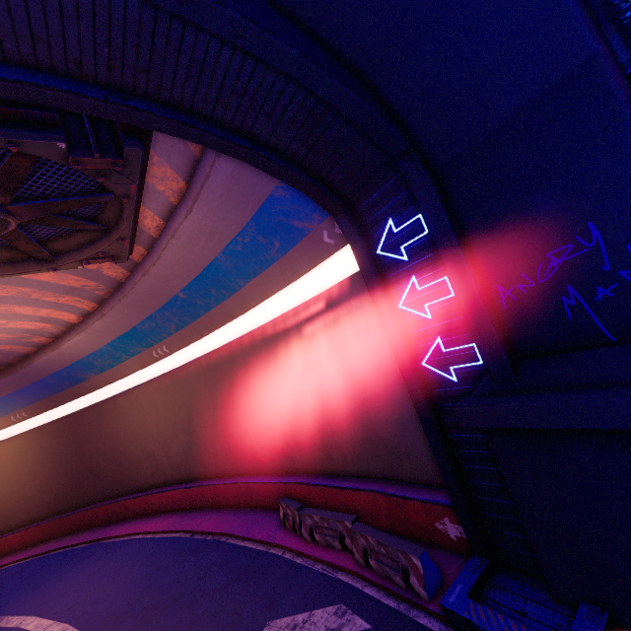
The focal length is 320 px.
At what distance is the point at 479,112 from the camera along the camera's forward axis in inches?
205

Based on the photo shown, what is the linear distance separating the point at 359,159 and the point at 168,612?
14255 mm

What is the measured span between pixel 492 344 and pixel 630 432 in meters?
2.12

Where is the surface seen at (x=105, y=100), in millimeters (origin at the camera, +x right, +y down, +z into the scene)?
(-3455, -3553, 5203)

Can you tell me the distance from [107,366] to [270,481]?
12950 millimetres

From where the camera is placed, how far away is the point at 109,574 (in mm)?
13914

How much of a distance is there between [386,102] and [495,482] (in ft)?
25.9

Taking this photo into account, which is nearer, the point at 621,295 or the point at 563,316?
the point at 621,295

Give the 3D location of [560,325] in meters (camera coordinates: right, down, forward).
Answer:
(4.01, 0.17, 5.17)

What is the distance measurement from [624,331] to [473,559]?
5947 millimetres

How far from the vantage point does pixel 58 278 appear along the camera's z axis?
11938 mm

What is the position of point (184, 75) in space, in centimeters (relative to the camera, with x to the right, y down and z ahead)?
(-220, -404, 531)

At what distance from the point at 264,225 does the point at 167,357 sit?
40.6 ft

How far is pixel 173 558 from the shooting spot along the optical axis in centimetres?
1320

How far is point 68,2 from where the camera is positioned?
4.11 metres

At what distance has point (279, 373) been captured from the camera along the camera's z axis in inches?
507

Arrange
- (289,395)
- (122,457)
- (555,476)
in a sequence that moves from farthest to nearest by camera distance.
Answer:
(122,457) > (289,395) > (555,476)

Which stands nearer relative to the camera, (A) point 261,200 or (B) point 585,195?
(B) point 585,195

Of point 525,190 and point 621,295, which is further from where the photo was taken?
point 525,190

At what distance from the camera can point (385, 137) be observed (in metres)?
5.92

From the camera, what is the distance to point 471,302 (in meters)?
5.91

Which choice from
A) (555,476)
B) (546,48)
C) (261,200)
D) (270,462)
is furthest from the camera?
(270,462)

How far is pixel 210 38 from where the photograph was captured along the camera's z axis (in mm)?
4844
